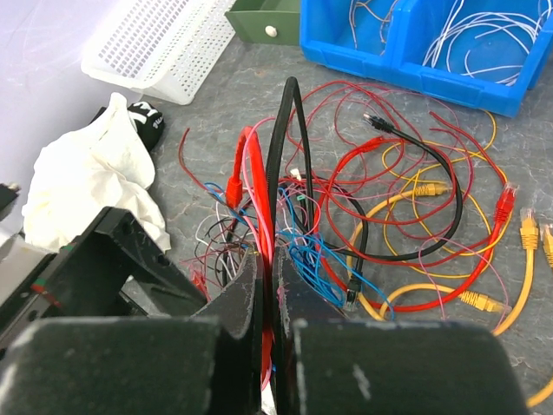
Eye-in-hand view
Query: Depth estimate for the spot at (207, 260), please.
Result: 497mm
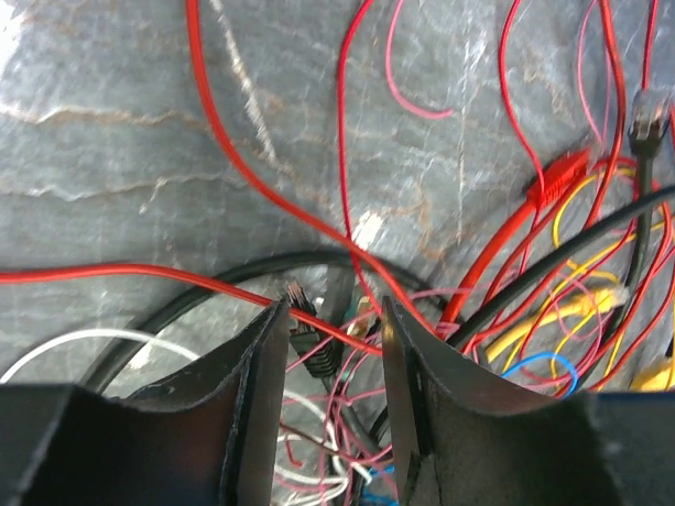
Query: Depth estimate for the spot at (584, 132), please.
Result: 200mm
